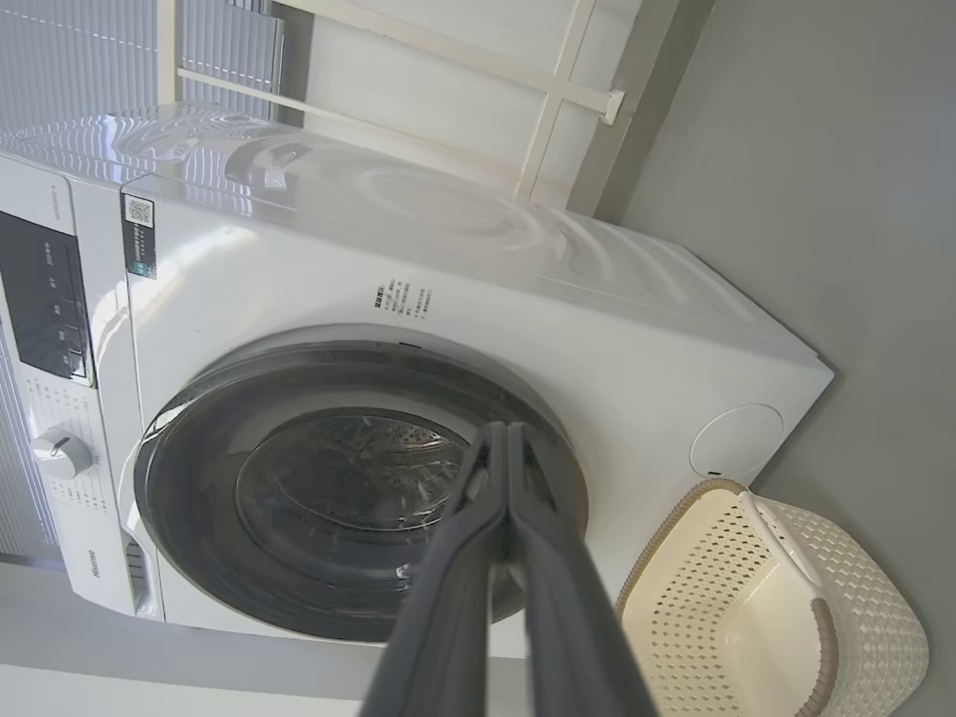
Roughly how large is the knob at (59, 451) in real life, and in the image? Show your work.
Physical span ≈ 5.3 cm
Opposite edges: (46, 430), (75, 475)
Apparent span = √((75 - 46)² + (475 - 430)²) = 54 px
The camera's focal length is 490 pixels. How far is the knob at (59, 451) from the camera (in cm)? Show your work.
Distance from the camera = focal length · physical span / apparent span = 490 · 5.3 / 54 = 48.1 cm
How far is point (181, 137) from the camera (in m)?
0.488
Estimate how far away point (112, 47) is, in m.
0.991
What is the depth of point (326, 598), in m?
0.606
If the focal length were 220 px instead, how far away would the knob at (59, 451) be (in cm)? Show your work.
Distance from the camera = focal length · physical span / apparent span = 220 · 5.3 / 54 = 21.6 cm
